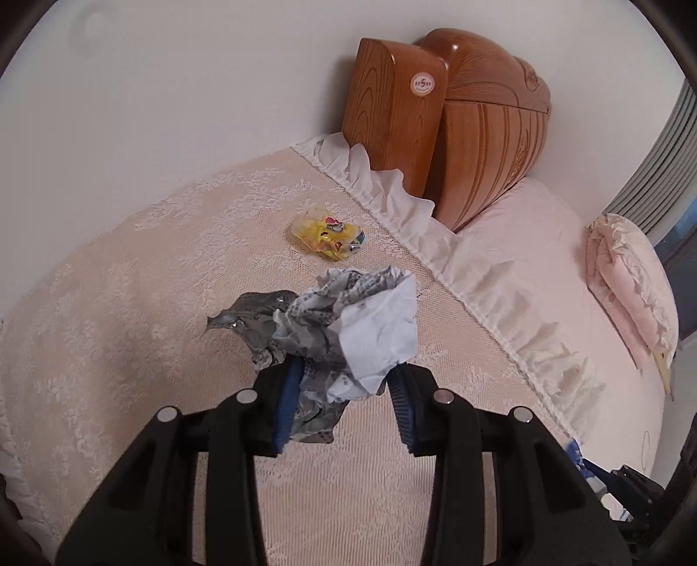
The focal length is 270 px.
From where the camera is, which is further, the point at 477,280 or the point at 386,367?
the point at 477,280

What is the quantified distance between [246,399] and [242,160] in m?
0.352

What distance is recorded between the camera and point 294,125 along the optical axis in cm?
34.3

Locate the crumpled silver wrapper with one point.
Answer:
(263, 319)

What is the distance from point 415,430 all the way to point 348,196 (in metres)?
0.305

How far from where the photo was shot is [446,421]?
0.067 metres

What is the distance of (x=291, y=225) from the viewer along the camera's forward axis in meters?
0.267

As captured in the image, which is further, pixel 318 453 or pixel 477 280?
pixel 477 280

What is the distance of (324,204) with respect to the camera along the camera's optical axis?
1.032ft

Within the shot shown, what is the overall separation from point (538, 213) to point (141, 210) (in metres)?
1.439

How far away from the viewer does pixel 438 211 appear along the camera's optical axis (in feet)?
1.611

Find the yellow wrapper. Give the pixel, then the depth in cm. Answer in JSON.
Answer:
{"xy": [329, 237], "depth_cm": 25.3}

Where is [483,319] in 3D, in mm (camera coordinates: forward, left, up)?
(258, -149, -38)

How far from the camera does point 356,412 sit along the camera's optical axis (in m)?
0.197

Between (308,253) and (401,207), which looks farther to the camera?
(401,207)

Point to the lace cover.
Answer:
[131,305]

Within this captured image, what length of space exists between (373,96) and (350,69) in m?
0.083

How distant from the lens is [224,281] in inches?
9.38

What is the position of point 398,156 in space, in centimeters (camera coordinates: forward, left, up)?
(36.1, -8.1, 18.9)

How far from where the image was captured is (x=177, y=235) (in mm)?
255
